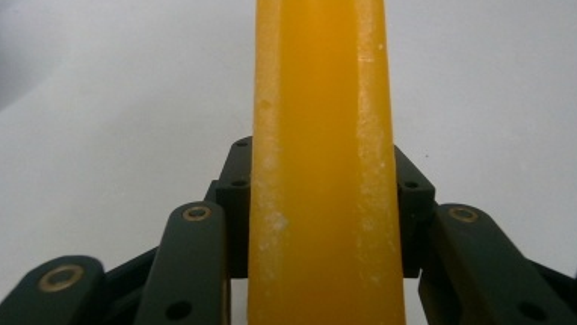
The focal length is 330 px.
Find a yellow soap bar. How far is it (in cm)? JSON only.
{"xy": [327, 297], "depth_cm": 6.7}
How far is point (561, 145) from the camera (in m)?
0.193
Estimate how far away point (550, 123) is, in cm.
19.6
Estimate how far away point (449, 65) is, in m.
0.200
